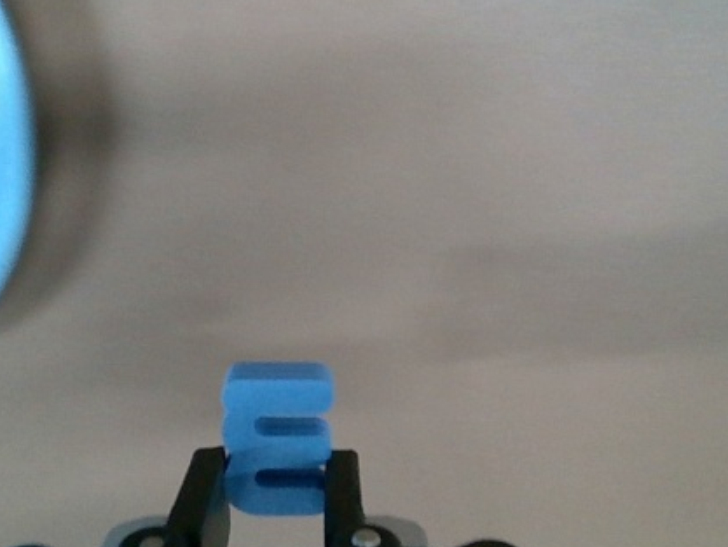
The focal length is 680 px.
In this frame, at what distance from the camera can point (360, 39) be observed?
0.197m

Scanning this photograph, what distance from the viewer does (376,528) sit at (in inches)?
4.75

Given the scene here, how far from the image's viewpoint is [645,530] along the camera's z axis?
257mm

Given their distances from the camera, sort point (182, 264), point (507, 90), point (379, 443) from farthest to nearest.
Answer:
1. point (379, 443)
2. point (182, 264)
3. point (507, 90)

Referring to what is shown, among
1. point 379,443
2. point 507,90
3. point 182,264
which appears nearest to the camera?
point 507,90

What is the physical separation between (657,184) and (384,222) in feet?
0.274

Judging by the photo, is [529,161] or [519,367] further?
[519,367]

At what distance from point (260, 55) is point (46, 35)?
6.8cm

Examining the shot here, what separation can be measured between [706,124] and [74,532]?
27.5 centimetres

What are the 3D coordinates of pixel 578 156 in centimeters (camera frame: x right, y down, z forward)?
(6.5, -3.6, 20.8)

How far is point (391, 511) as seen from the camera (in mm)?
260

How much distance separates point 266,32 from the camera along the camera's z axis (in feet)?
0.648

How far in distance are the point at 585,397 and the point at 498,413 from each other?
30 mm

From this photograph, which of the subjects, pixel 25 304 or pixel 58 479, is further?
pixel 58 479

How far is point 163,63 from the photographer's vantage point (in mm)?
202

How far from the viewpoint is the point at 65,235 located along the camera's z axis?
225mm

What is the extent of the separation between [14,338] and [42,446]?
0.047 meters

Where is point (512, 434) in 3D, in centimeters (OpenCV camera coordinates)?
(5.2, 5.6, 24.5)

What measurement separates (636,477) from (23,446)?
0.754ft

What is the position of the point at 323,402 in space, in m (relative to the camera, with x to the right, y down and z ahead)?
(-0.009, 0.028, 0.147)

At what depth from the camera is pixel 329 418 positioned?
9.69 inches

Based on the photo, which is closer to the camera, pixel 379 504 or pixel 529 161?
pixel 529 161

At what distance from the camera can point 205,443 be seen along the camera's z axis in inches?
9.97
